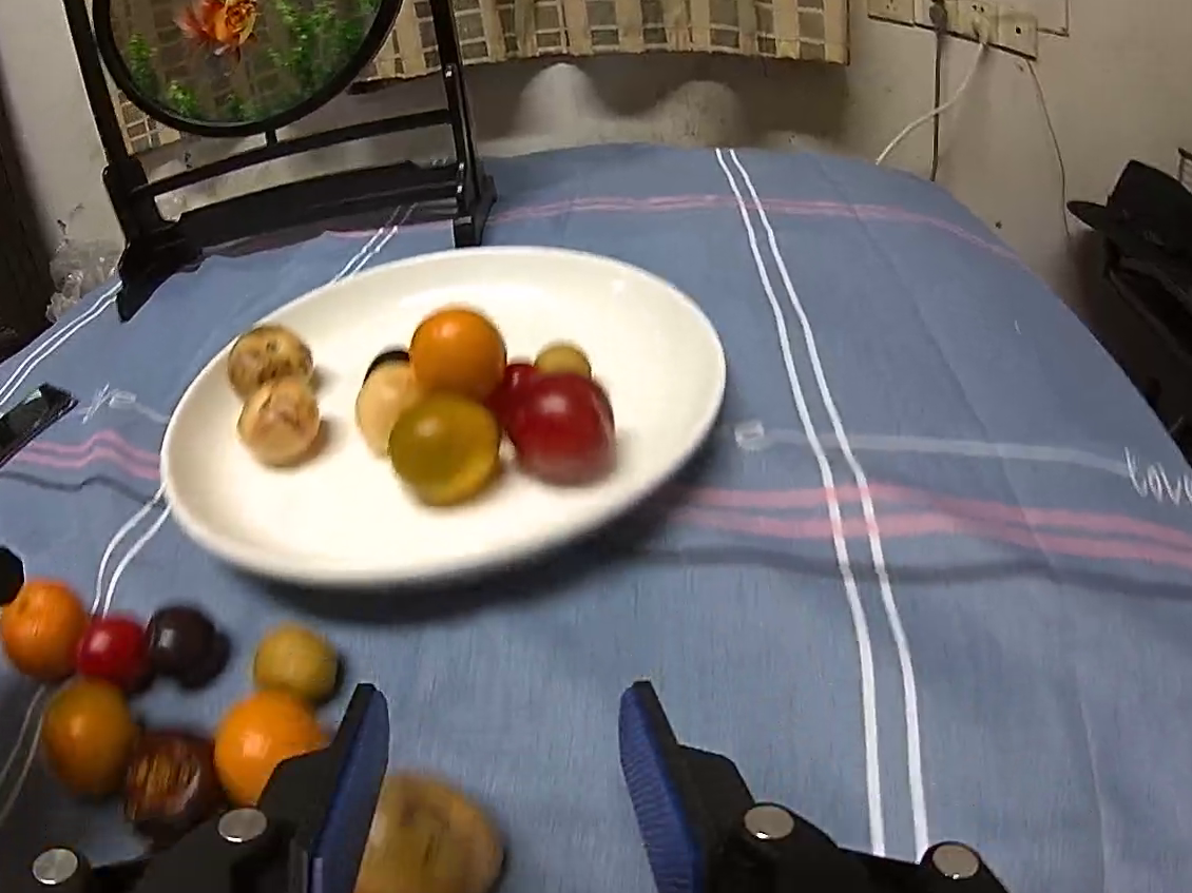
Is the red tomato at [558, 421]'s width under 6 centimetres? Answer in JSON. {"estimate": true}
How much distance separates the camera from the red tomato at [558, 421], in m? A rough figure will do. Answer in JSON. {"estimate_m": 0.23}
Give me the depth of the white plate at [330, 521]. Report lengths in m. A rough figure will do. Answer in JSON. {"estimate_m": 0.26}
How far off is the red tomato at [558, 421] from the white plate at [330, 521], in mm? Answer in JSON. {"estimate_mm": 100}
